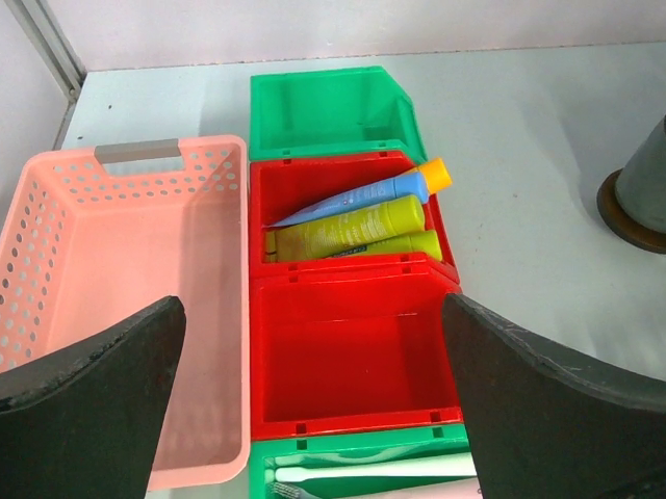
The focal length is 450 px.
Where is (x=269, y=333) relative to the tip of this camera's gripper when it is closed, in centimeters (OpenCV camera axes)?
(-4.6, 5.0, 22.1)

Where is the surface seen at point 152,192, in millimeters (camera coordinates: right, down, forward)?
(-190, -59, 462)

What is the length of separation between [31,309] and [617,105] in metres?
0.681

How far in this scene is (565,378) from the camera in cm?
7.9

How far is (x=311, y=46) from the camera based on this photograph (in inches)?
24.02

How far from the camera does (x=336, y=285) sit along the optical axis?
1.158ft

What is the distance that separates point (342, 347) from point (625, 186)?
30.9 cm

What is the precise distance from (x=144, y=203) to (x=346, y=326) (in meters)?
0.253

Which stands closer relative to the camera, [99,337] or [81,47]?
[99,337]

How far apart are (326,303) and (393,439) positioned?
4.94 inches

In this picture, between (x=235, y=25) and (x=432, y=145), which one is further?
(x=235, y=25)

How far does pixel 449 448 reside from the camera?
32.2cm

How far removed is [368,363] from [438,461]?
0.101 meters

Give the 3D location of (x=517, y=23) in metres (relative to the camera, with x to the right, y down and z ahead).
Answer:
(0.246, -0.303, 0.604)

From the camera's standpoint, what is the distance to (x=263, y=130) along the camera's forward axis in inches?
17.79

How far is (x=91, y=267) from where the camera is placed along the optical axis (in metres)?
0.438

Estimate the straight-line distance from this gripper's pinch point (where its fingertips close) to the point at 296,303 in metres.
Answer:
0.226

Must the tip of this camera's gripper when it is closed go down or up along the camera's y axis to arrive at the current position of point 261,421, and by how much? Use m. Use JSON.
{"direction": "down", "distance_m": 0.094}

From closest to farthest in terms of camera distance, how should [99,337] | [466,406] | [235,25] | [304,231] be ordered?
[99,337], [466,406], [304,231], [235,25]

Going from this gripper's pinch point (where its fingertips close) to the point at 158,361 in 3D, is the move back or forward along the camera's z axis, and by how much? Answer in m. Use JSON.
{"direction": "back", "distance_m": 0.027}

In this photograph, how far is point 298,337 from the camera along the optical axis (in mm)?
402

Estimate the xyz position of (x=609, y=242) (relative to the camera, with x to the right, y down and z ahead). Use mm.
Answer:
(277, -7, 457)

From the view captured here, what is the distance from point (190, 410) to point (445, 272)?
0.242 meters

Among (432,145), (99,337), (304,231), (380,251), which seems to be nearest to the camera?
(99,337)

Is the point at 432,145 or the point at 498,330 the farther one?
the point at 432,145

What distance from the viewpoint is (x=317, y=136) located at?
0.529 metres

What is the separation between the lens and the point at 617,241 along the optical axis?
45.7cm
